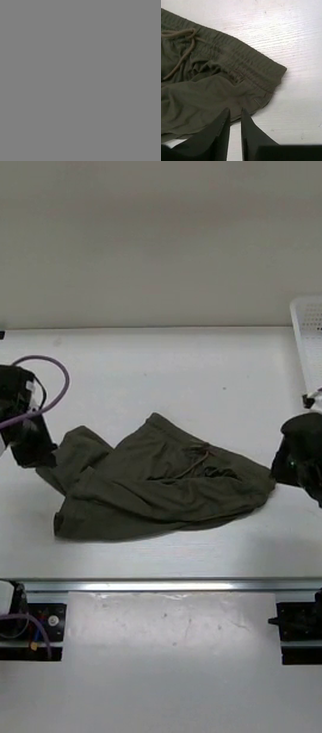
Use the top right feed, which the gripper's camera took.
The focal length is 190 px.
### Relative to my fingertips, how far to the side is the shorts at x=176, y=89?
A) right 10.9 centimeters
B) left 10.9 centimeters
B) left 10.9 centimeters

